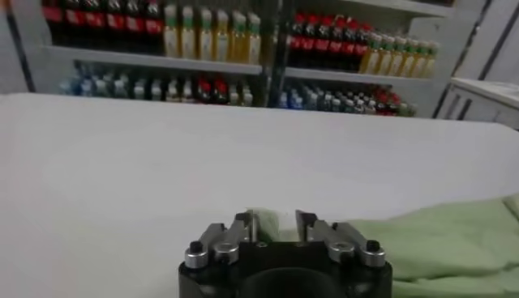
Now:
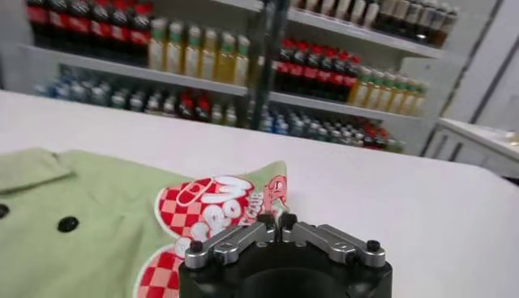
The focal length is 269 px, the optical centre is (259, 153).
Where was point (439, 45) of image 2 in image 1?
[449, 3]
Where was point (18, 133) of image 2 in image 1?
[105, 132]
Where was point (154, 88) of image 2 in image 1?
[170, 75]
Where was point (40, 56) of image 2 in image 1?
[61, 55]
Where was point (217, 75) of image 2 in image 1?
[232, 56]
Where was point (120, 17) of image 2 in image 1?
[133, 7]
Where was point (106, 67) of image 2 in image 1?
[125, 59]
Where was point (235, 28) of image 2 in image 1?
[243, 6]
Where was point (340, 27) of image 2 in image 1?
out of view
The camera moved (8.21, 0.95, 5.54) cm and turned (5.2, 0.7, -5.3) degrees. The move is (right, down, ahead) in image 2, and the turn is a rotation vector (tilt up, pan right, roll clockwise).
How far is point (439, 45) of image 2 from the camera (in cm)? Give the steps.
In image 1: (449, 3)
Lens distortion: small
Without the rotation = (449, 3) rotated by (-5.2, -0.7, 5.3) degrees = (448, 51)
Disparity in x = 448 − 439 = 9 px, too small to triangulate
Depth ≈ 135.2 cm
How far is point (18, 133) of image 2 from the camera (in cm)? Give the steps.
In image 1: (105, 132)
Lens distortion: small
Without the rotation = (105, 132) rotated by (-5.2, -0.7, 5.3) degrees = (103, 142)
Disparity in x = 103 − 18 = 85 px
Pixels from centre = 103 − 259 = -156 px
Depth = (focal length × move right − pixels from centre × move ahead) ÷ disparity = (269 × 8.21 − (-156) × 5.54) ÷ 85 = (2208.49 − (-864.24)) ÷ 85 = 3072.73 ÷ 85 = 36.1 cm
